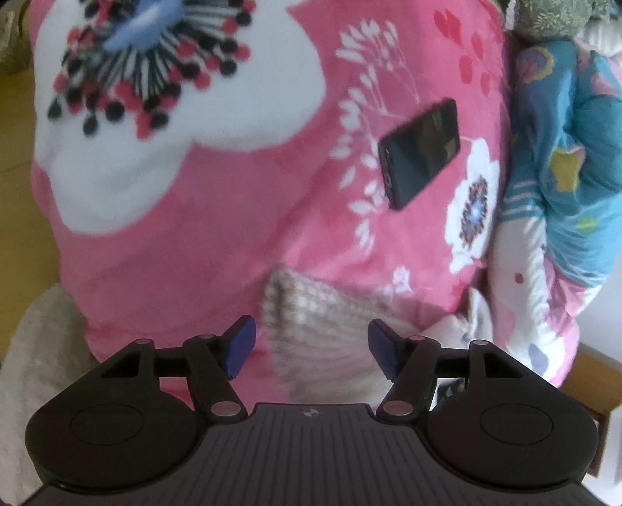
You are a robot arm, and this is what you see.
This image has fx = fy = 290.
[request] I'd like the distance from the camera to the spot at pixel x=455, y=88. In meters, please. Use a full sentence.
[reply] The spot at pixel x=455, y=88 sits 0.24 meters from the camera.
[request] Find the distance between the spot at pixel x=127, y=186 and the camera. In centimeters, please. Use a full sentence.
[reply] Looking through the camera, the spot at pixel x=127, y=186 is about 10 centimeters away.
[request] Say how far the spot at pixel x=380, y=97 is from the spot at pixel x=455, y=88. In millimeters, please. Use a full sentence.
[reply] A straight line from the spot at pixel x=380, y=97 to the spot at pixel x=455, y=88 would be 144 millimeters long.
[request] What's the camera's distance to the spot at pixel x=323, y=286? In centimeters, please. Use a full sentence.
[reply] The spot at pixel x=323, y=286 appears at a camera distance of 21 centimeters.
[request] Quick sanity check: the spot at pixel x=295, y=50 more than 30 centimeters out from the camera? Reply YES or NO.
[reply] NO.
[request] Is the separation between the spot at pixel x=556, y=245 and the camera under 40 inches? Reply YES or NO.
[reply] YES.
